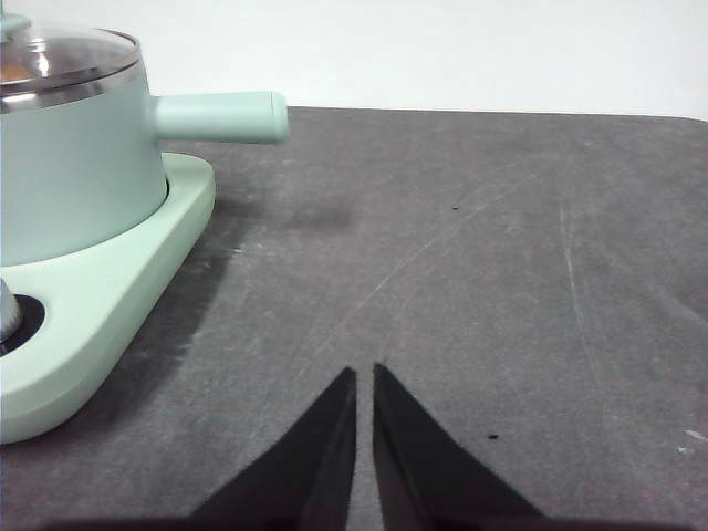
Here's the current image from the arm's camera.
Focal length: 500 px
**Which sits further from the lens, the surface at (591, 108) or the surface at (321, 481)?**
The surface at (591, 108).

**What is the depth value of the surface at (636, 86)? [centimeters]**
66.8 cm.

**Figure out whether the surface at (267, 76) or the surface at (405, 278) is nearer the camera.**
The surface at (405, 278).

**I'd like to know the distance between the surface at (267, 76) and the surface at (642, 152). [centimeters]**
48.1 cm.

